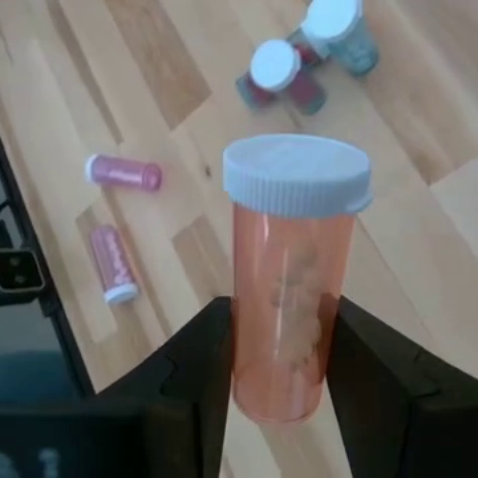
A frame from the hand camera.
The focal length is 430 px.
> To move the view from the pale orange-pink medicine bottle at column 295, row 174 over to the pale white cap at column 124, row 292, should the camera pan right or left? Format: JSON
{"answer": "left"}
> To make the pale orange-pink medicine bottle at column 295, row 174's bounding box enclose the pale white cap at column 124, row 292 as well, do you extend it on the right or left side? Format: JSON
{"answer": "left"}
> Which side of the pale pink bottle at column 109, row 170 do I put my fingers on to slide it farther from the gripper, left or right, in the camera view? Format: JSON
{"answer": "right"}
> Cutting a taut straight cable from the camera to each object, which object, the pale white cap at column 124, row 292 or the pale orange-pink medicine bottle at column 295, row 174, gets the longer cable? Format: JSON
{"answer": "the pale white cap"}
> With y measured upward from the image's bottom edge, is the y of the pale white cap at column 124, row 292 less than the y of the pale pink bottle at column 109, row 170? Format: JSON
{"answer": "yes"}
